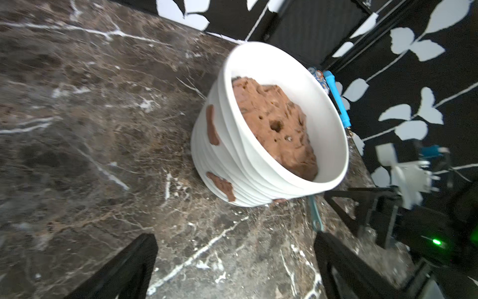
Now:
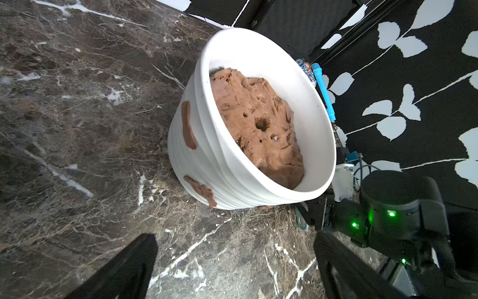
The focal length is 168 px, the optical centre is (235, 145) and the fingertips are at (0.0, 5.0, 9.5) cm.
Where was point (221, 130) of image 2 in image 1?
[243, 127]
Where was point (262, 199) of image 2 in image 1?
[280, 190]
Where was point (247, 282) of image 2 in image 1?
[264, 280]
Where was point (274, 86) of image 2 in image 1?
[286, 92]
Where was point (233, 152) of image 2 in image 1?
[253, 145]
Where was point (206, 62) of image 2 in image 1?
[228, 71]
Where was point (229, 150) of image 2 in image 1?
[250, 144]
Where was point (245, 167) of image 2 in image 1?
[264, 159]
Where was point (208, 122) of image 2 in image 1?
[230, 121]
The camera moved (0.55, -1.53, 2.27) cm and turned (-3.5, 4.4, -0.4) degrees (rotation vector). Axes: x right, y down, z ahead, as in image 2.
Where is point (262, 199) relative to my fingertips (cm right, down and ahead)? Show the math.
Same point in image 1: (280, 190)
Lens distortion: small
Corrected for the turn = (280, 190) rotated by (3.5, -4.4, 0.4) degrees = (266, 179)
Shift in y = 179 - 199 = -20 px
Pixels from centre = 179 - 145 = 34 px
Depth = (focal length * move down - pixels from centre * move ahead) / shift = (168 * (-1.53) - 34 * 2.27) / (-20) = (-257.04 - 77.18) / (-20) = -334.22 / (-20) = 16.7 cm
Right of the camera: about 2.7 cm
Down from the camera: about 5.1 cm
Offset = (right, down, depth) - fingertips = (2.7, 5.1, 16.7) - (0.0, 5.0, 9.5) = (2.7, 0.1, 7.2) cm
Between the fingers? no
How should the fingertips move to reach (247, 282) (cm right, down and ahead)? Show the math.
Same point in image 1: (264, 280)
Lens distortion: small
Corrected for the turn = (264, 280) rotated by (3.5, -4.4, 0.4) degrees = (249, 263)
Shift in y = 263 - 282 = -19 px
Pixels from centre = 263 - 145 = 118 px
Depth = (focal length * move down - pixels from centre * move ahead) / shift = (168 * (-1.53) - 118 * 2.27) / (-19) = (-257.04 - 267.86) / (-19) = -524.9 / (-19) = 27.6 cm
Right of the camera: about 2.0 cm
Down from the camera: about 21.2 cm
Offset = (right, down, depth) - fingertips = (2.0, 21.2, 27.6) - (0.0, 5.0, 9.5) = (2.0, 16.2, 18.1) cm
Between the fingers? no
